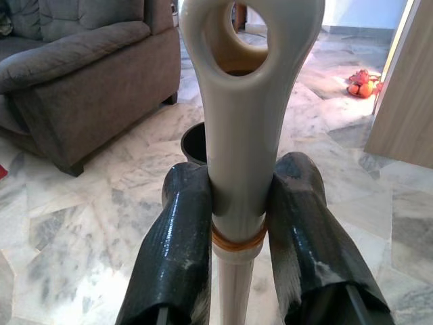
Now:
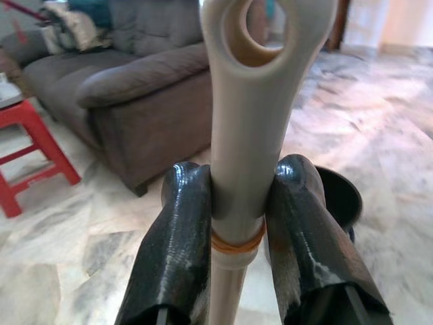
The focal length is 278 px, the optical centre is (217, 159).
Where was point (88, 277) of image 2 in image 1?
[39, 252]
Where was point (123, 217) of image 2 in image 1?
[63, 196]
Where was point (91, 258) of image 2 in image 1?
[38, 236]
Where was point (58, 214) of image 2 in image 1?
out of view
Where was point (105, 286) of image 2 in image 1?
[59, 254]
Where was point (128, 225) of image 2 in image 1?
[70, 202]
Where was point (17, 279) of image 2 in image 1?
out of view
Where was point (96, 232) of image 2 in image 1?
[37, 214]
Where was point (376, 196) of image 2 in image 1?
[280, 142]
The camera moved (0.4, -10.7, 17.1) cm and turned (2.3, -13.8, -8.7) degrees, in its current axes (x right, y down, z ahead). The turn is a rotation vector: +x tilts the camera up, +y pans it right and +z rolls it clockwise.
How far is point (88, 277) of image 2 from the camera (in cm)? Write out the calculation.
Match in image 1: (39, 252)
Lens distortion: small
Without the rotation = (39, 252) rotated by (-2.3, 13.8, 8.7) degrees = (110, 232)
Shift in y = 232 - 277 = -45 px
Pixels from centre = 232 - 159 = 73 px
Depth = (focal length * move down - pixels from centre * move ahead) / shift = (278 * (-10.7) - 73 * 17.1) / (-45) = (-2974.6 - 1248.3) / (-45) = -4222.9 / (-45) = 93.8 cm
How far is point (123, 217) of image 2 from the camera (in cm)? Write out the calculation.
Match in image 1: (63, 196)
Lens distortion: small
Without the rotation = (63, 196) rotated by (-2.3, 13.8, 8.7) degrees = (137, 187)
Shift in y = 187 - 217 = -30 px
Pixels from centre = 187 - 159 = 28 px
Depth = (focal length * move down - pixels from centre * move ahead) / shift = (278 * (-10.7) - 28 * 17.1) / (-30) = (-2974.6 - 478.8) / (-30) = -3453.4 / (-30) = 115.1 cm
